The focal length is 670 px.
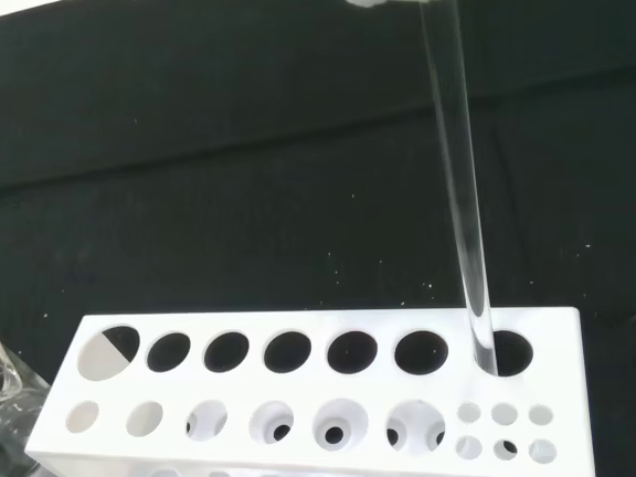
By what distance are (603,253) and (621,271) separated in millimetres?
15

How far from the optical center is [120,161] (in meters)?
0.567

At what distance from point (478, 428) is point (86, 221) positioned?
0.378m

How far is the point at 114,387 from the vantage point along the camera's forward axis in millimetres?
301

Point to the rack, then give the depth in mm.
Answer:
(311,400), 270 mm

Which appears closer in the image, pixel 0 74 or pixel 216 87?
pixel 216 87

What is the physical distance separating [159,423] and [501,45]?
0.395 metres

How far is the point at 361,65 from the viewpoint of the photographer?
56.6cm

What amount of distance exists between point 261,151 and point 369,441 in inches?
12.42

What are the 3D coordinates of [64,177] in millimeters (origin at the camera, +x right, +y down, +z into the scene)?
(-214, -52, 574)

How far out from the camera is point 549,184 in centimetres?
43.1

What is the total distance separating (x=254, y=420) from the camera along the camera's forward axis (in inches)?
10.82

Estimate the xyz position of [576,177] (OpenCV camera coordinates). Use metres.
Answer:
(0.163, -0.039, 0.429)

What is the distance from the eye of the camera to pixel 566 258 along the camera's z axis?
392 millimetres

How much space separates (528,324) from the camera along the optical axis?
26.8cm

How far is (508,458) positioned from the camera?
0.791 ft

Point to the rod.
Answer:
[460, 212]

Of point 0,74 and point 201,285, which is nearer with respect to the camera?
point 201,285
